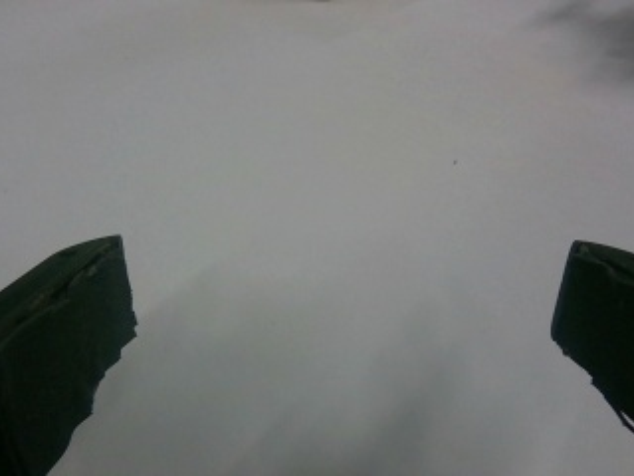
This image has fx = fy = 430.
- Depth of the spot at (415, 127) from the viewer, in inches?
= 10.0
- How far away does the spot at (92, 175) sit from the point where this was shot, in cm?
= 20.2
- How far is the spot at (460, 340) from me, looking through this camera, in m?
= 0.167
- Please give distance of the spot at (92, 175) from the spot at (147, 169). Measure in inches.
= 1.0
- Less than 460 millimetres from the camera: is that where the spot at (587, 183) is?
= yes
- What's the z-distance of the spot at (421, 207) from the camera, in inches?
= 8.3
